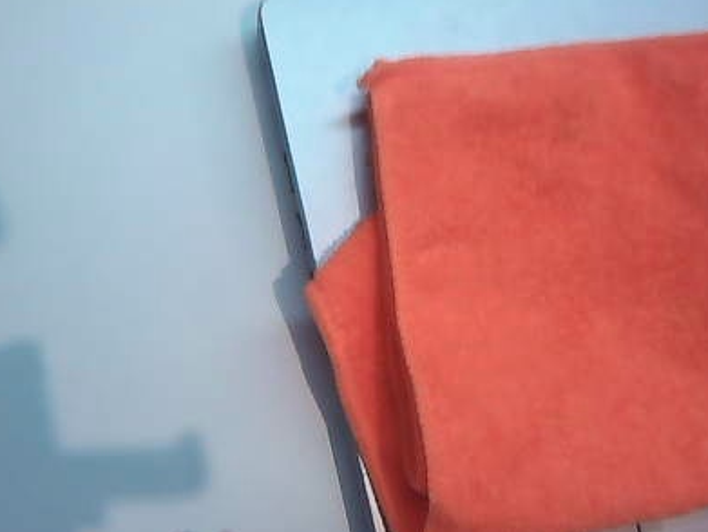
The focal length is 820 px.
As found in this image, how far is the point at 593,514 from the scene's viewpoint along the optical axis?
0.27m

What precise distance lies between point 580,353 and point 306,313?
0.310ft

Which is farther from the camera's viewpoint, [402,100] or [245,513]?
[245,513]

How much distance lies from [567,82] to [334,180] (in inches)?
3.36

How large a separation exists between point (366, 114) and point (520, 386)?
105 mm

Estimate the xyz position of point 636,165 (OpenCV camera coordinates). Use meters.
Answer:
(0.096, -0.034, 0.289)

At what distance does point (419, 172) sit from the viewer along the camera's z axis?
0.893 ft

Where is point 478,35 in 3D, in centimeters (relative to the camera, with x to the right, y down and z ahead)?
(4.5, -8.3, 29.8)

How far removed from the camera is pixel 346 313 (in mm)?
272

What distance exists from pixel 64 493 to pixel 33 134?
12.8 centimetres

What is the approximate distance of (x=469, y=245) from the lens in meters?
0.28

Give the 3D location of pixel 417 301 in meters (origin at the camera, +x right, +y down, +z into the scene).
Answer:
(0.020, 0.011, 0.266)

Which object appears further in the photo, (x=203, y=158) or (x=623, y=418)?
(x=203, y=158)

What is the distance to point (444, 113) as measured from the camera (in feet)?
0.90

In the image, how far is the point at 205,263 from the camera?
0.973ft

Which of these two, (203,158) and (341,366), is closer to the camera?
(341,366)

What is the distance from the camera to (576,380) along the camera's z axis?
0.27 meters

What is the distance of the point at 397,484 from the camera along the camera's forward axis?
27.6 centimetres

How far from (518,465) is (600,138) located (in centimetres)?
11.3

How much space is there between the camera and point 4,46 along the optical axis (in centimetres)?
28.9

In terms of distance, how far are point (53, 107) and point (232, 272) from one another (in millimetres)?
89
